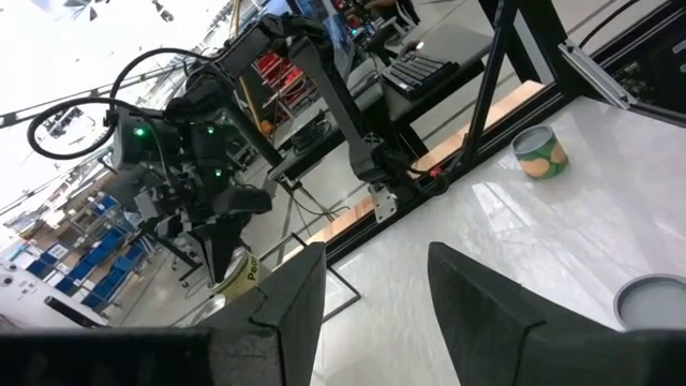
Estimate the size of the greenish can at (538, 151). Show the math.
Actual size ≈ 8.1 cm
Endpoints: (526, 130), (552, 176)
Size in the image = √((552 − 526)² + (176 − 130)²) = 53 px
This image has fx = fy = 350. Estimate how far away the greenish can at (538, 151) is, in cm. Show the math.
Depth = focal length × actual size ÷ size in the image = 350 × 8.1 ÷ 53 = 53.5 cm
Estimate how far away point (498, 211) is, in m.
0.547
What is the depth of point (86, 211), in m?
4.625
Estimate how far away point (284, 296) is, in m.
0.069
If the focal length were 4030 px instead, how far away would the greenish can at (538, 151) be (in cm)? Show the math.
Depth = focal length × actual size ÷ size in the image = 4030 × 8.1 ÷ 53 = 615.9 cm
